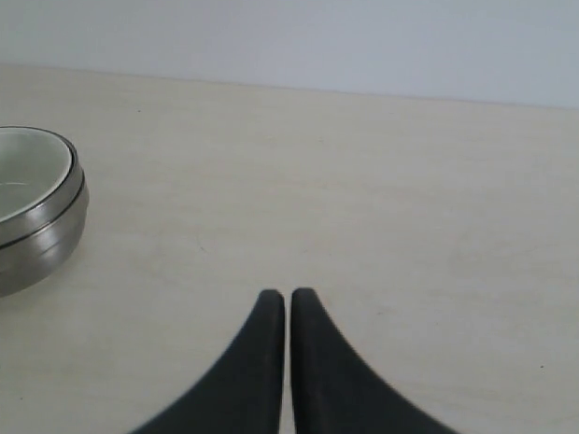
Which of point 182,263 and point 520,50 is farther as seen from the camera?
point 520,50

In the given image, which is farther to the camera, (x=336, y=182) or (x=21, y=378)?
(x=336, y=182)

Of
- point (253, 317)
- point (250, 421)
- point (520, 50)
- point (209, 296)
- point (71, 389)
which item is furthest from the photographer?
point (520, 50)

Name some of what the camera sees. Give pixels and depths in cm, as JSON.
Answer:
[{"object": "white bowl", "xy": [26, 170], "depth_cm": 36.4}]

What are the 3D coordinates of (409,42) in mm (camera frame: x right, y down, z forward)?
(158, -230, 599)

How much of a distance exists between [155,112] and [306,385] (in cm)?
55.8

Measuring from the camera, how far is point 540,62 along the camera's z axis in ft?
1.947

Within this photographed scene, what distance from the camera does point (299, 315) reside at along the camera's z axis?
10.1 centimetres

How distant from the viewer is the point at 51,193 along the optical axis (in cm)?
30.9

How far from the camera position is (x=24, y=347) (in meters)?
0.307

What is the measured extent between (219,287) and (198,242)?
57 mm

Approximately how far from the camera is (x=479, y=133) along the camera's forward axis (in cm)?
57.3

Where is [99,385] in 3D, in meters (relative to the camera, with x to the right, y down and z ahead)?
(-0.116, 0.102, 0.289)

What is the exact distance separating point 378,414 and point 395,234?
35.5 centimetres

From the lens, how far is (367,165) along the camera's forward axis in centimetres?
50.3

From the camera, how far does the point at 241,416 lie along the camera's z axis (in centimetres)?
6.5

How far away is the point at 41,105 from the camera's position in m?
0.583

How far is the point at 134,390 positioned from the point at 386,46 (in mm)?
513
